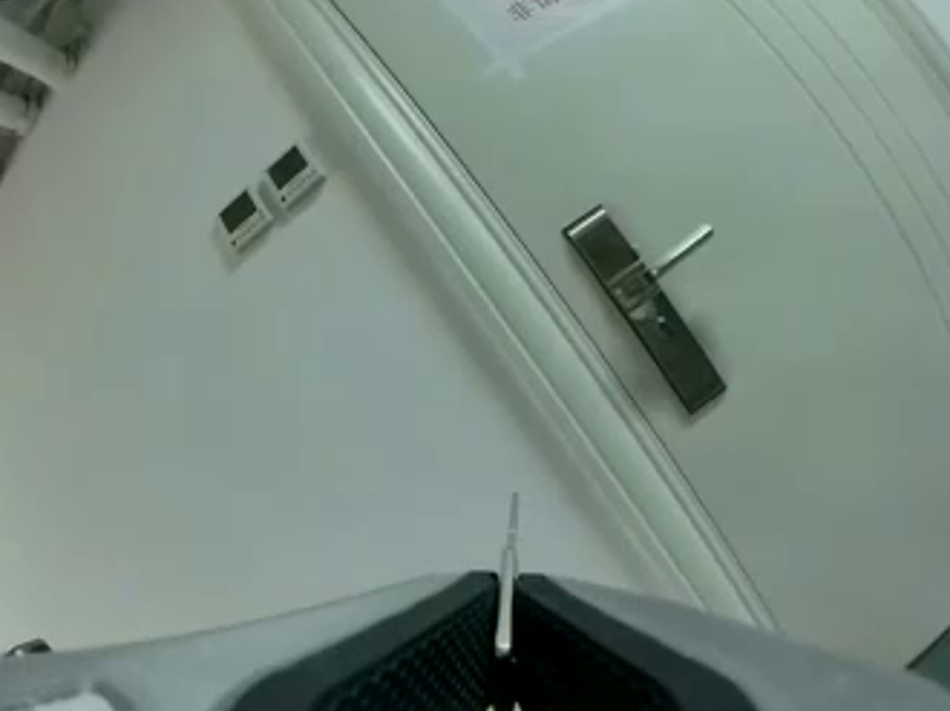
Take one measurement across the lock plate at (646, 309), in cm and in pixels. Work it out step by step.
Actual size ~ 33.1 cm
Edge pixels: (581, 216), (711, 402)
Size in the image = sqrt((711 - 581)**2 + (402 - 216)**2) = 227 px
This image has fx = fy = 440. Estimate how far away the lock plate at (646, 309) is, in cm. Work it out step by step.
Depth = focal length * actual size / size in the image = 440 * 33.1 / 227 = 64.2 cm
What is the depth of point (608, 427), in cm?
60.5
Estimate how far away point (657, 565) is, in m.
0.609
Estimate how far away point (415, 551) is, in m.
0.623
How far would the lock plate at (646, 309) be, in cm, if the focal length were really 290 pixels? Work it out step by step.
Depth = focal length * actual size / size in the image = 290 * 33.1 / 227 = 42.3 cm
